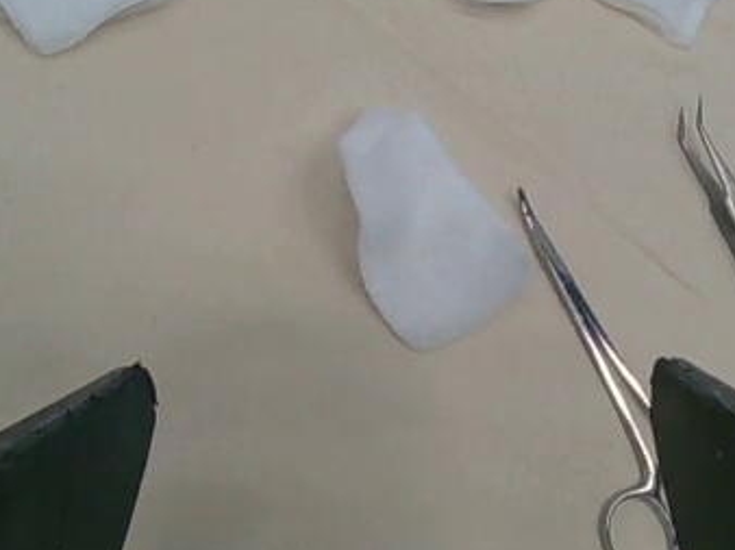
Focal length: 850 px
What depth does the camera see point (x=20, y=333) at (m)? 0.221 m
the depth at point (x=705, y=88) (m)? 0.306 m
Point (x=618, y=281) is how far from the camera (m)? 0.271 m
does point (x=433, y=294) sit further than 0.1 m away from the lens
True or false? true
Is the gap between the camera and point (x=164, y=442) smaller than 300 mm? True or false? true
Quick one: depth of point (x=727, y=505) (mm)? 108 mm
